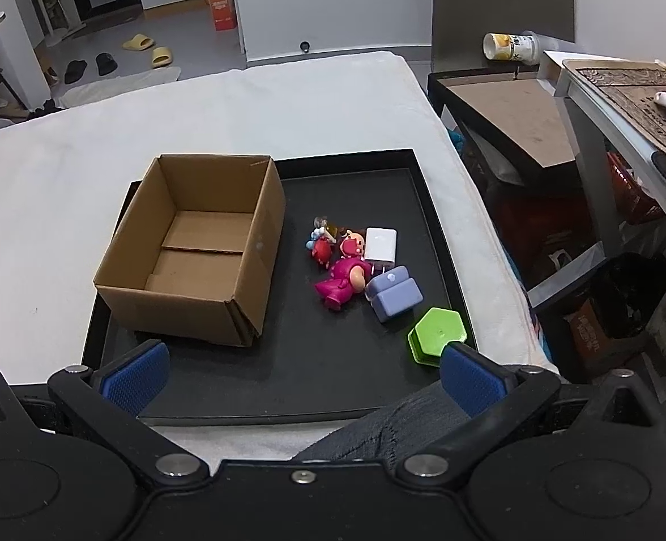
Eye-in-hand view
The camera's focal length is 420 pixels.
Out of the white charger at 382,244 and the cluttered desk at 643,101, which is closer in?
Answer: The cluttered desk
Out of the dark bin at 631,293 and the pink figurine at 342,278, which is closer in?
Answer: The pink figurine
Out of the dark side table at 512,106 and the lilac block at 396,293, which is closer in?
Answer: The lilac block
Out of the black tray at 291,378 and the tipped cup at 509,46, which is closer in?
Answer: The black tray
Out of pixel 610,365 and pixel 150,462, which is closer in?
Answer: Pixel 150,462
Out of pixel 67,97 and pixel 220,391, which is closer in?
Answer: Pixel 220,391
